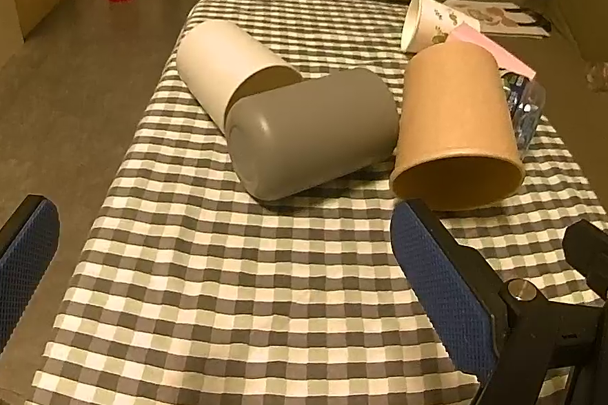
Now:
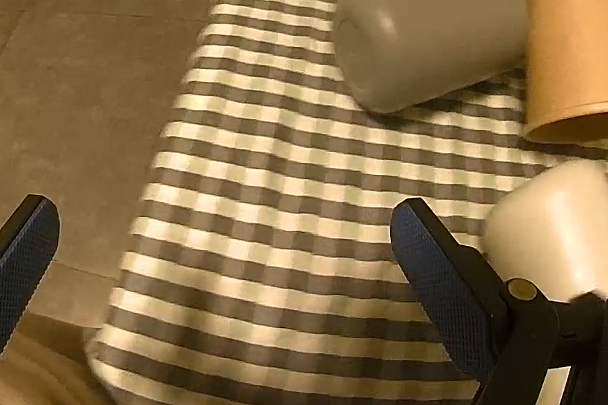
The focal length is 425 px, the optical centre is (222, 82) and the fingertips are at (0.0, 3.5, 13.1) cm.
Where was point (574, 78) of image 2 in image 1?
[427, 135]
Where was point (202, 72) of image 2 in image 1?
[123, 180]
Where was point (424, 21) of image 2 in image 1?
[300, 120]
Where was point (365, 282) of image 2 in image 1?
[262, 332]
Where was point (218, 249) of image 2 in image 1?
[132, 311]
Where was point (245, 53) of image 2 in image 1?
[159, 165]
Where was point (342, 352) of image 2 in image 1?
[245, 391]
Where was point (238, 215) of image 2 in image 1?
[150, 285]
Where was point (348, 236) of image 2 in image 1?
[245, 297]
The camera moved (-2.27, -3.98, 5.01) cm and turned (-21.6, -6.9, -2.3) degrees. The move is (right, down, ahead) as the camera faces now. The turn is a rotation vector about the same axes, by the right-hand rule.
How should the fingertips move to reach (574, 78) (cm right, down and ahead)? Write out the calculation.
In image 1: (427, 135)
Lens distortion: too large to triangulate
Depth ~ 15.3 cm
Right of the camera ~ 17.0 cm
Down from the camera ~ -0.2 cm
From the fingertips = (right, down, depth) - fingertips = (17.0, -0.2, 15.3) - (0.0, 3.5, 13.1) = (17.0, -3.7, 2.2) cm
Between the fingers? no
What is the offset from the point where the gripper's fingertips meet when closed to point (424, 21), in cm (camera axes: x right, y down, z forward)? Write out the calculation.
In image 1: (300, 120)
Lens distortion: too large to triangulate
Depth ~ 18.4 cm
Right of the camera ~ 9.6 cm
Down from the camera ~ -2.9 cm
From the fingertips = (right, down, depth) - fingertips = (9.6, -2.9, 18.4) - (0.0, 3.5, 13.1) = (9.6, -6.4, 5.3) cm
Between the fingers? no
